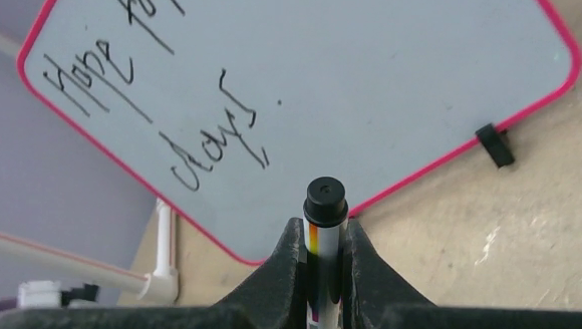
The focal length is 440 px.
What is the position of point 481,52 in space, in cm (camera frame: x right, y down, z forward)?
(11.8, -7.0, 26.3)

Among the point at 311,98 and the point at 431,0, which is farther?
the point at 311,98

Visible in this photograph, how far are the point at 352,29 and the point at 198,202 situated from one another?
22.2 centimetres

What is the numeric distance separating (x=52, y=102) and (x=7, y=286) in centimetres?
45.3

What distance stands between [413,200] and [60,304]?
9.96 inches

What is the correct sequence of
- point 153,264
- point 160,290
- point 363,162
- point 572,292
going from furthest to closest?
point 153,264
point 160,290
point 363,162
point 572,292

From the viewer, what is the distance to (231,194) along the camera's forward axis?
1.300ft

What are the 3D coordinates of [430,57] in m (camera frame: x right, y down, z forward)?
(0.090, -0.068, 0.274)

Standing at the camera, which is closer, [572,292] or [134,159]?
[572,292]

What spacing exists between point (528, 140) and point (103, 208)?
28.05 inches

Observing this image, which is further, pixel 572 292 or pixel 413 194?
pixel 413 194

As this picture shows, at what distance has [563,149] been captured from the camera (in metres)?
0.269

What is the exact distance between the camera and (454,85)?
28.0 cm

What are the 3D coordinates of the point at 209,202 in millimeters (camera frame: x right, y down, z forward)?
(-75, 35, 411)

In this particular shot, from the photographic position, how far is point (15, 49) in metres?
0.749

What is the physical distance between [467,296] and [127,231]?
26.65 inches

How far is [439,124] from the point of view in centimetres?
29.9

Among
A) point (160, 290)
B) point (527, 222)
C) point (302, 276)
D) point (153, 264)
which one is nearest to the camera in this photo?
point (302, 276)

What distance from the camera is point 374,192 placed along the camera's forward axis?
349 millimetres

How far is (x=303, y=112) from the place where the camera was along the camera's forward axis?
327 millimetres

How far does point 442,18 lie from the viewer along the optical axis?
25.9cm

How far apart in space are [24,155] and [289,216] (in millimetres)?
551

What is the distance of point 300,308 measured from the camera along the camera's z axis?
87mm
